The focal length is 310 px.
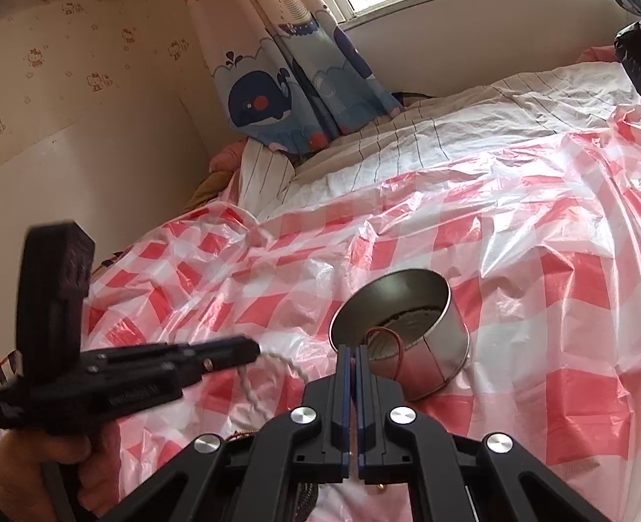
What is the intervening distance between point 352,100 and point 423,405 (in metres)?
0.985

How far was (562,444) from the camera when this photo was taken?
0.096 meters

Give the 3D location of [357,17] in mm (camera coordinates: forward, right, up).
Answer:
(844, 101, 876)

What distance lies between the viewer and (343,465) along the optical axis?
63 millimetres

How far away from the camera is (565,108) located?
0.463m

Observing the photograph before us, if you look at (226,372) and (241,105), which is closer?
(226,372)

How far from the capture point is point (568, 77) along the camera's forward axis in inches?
20.94

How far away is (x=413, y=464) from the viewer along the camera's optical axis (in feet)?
0.198

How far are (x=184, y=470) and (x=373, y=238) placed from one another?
1.250 feet

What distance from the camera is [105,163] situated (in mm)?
887

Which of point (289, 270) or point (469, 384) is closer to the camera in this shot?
point (469, 384)

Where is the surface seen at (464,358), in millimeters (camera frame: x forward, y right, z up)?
(194, 102, -69)

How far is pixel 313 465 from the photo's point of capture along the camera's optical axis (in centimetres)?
6.3

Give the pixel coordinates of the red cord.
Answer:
(397,345)

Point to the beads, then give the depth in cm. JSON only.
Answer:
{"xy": [272, 370], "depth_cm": 27.7}

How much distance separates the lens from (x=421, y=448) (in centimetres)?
6.0

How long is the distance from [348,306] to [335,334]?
2.8 cm

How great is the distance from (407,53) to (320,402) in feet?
3.748

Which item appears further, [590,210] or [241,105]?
[241,105]

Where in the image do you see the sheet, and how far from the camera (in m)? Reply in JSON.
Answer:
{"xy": [576, 295], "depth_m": 0.155}
